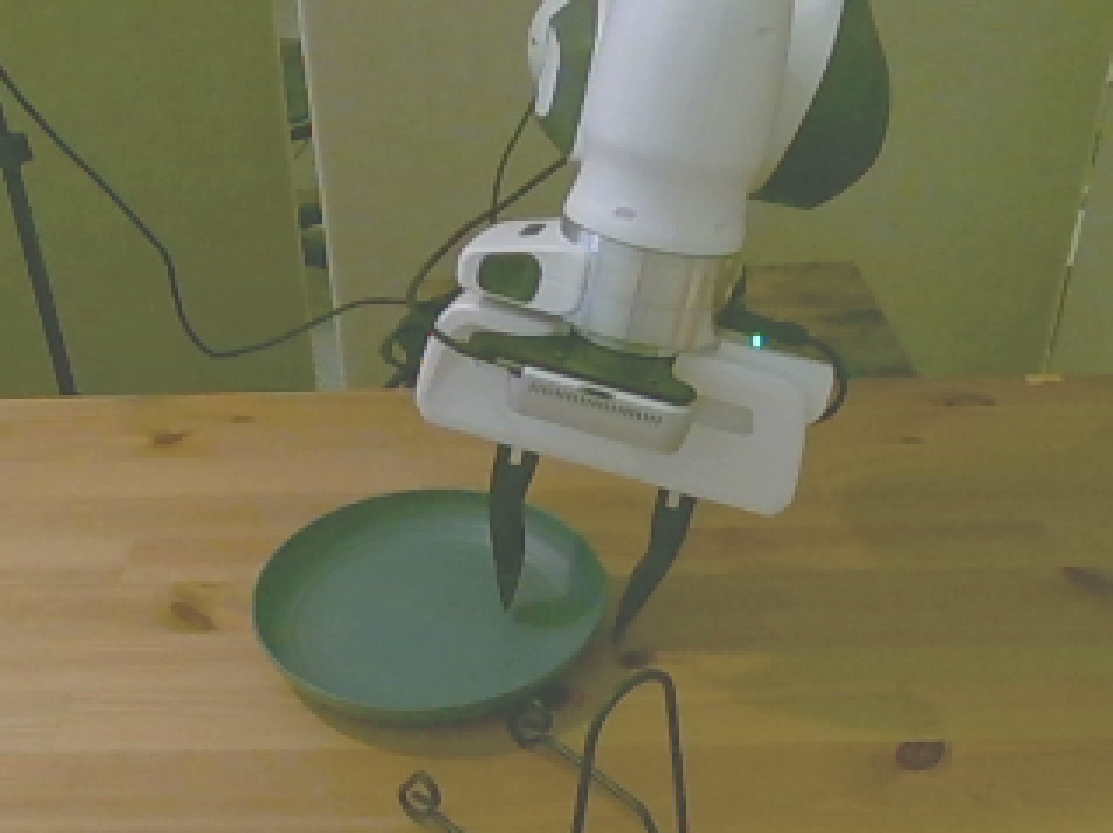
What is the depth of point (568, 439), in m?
0.688
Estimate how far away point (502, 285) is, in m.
0.651
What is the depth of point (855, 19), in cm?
68.8
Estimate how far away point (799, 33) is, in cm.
67.5
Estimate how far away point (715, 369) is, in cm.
65.2
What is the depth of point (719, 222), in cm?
61.7
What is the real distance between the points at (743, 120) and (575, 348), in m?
0.134
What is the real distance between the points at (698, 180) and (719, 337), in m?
0.094
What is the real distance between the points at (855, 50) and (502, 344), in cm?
22.8
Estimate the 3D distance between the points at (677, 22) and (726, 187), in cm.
7.6
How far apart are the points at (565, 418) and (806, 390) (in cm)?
11.9
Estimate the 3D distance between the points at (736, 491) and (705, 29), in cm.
22.2
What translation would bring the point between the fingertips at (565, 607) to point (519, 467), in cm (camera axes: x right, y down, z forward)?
-2.6, -7.7, -3.9
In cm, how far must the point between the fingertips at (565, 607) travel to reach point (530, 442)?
10.5
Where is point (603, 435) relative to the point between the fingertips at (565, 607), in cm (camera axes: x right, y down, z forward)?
1.5, -9.2, -6.7
